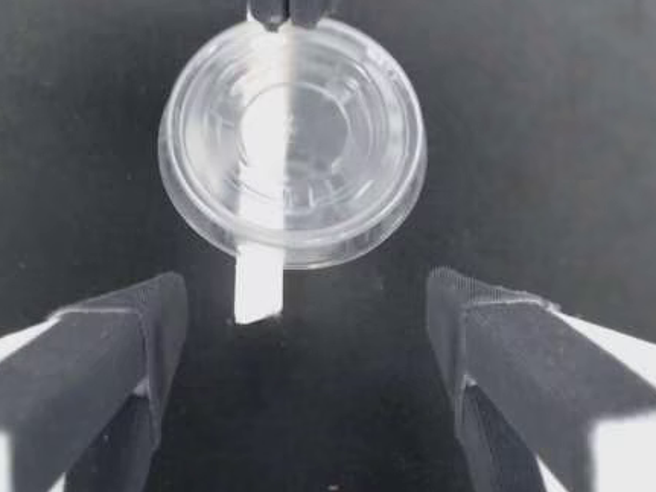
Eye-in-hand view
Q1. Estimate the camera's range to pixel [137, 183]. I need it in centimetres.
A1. Its depth is about 19.3 cm.

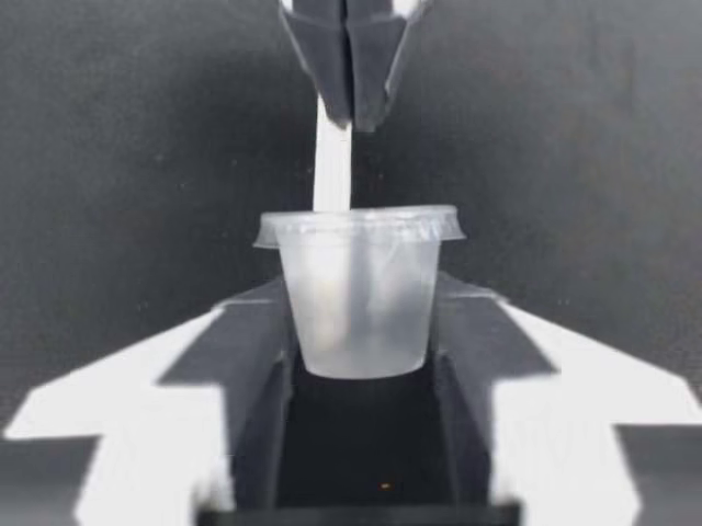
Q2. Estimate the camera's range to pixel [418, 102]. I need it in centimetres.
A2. Its depth is about 18.8 cm.

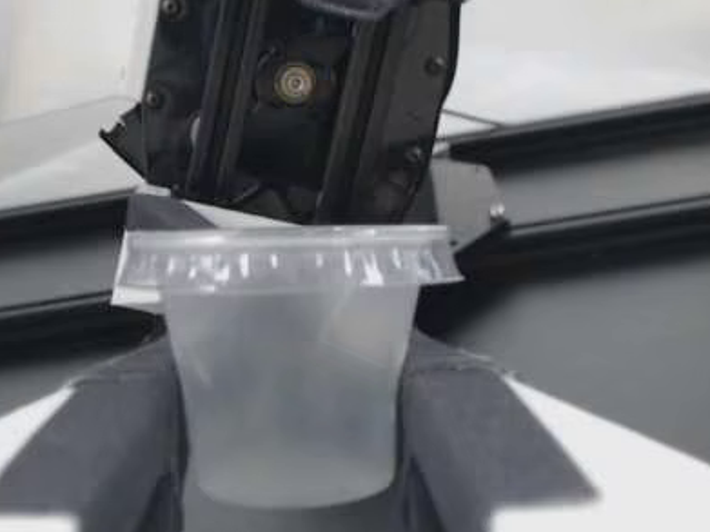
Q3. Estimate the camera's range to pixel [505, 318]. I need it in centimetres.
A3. Its depth is about 57.8 cm.

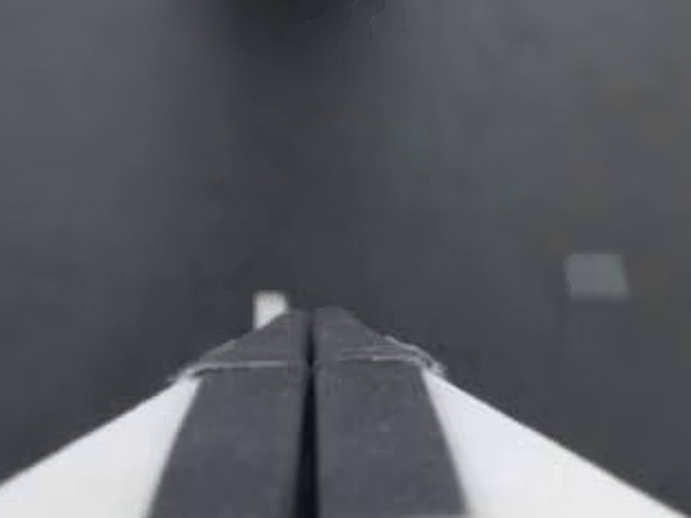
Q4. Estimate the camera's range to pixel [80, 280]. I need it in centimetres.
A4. Its depth is about 45.3 cm.

